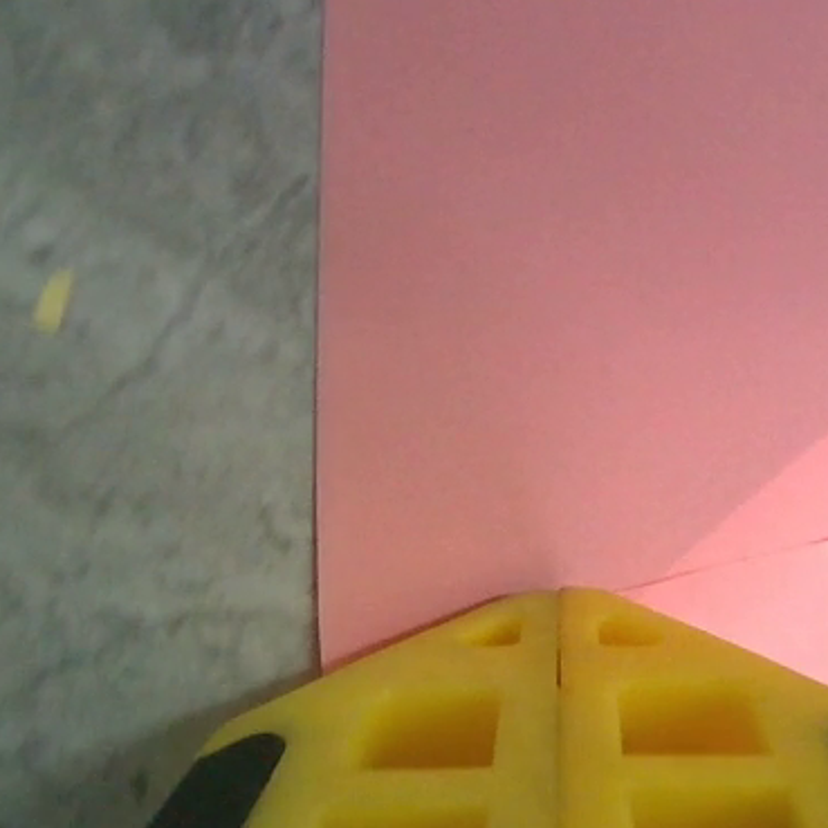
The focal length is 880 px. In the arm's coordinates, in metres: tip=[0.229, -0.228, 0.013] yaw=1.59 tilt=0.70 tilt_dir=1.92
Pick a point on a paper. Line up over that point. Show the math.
Paper: pixel (663, 173)
Spot straight below the gripper: (542, 634)
Offset right in the image: about 0.015 m
Offset up in the image: about 0.049 m
Image right, in the arm's axes = (cos(yaw), sin(yaw)) = (cos(1.59), sin(1.59)) = (-0.019, 1.000)
Image up, in the arm's axes = (-sin(yaw), cos(yaw)) = (-1.000, -0.019)
Move = offset right * image right + offset up * image up = 0.015 * (-0.019, 1.000) + 0.049 * (-1.000, -0.019) = (-0.049, 0.014) m
Goal = tip + move = (0.229, -0.228) + (-0.049, 0.014) = (0.180, -0.214) m
Distance to move = sqrt((-0.049)^2 + 0.014^2) = 0.051 m
Already lined up (within 0.02 m)? 0.051 >= 0.02, so no
